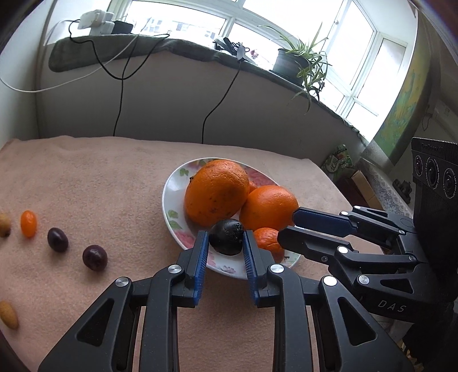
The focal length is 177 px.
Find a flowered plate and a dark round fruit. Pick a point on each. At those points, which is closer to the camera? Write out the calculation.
Flowered plate: at (172, 197), depth ≈ 18.2 cm
Dark round fruit: at (227, 236), depth ≈ 11.7 cm
Compare the depths: 11.7 < 18.2
Answer: dark round fruit
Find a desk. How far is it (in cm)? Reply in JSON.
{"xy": [94, 183], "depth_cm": 17.9}
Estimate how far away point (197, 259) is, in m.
0.09
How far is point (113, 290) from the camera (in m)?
0.06
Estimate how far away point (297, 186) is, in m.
0.35
